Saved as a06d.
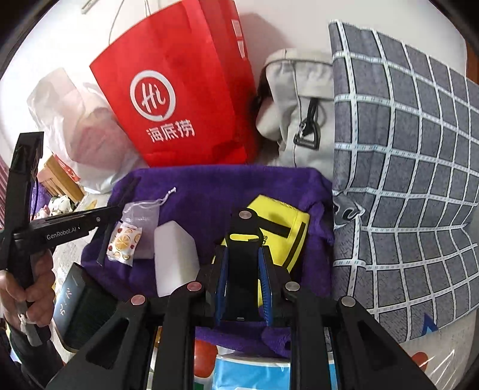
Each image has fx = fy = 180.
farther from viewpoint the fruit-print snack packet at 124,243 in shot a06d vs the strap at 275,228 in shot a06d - The fruit-print snack packet.
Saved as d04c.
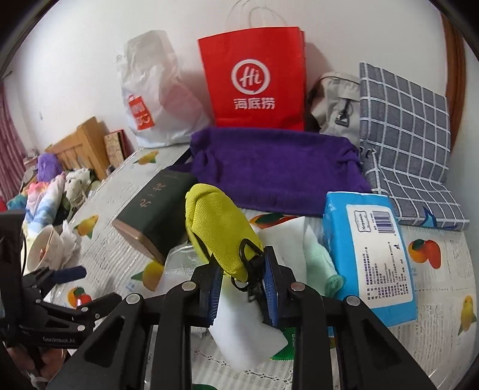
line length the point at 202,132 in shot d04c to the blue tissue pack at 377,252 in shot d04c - 41.7 cm.
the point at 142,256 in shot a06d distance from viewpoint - 21.9 cm.
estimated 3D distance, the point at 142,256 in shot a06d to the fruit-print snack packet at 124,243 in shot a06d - 3.8 cm.
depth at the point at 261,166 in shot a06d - 23.9 cm.
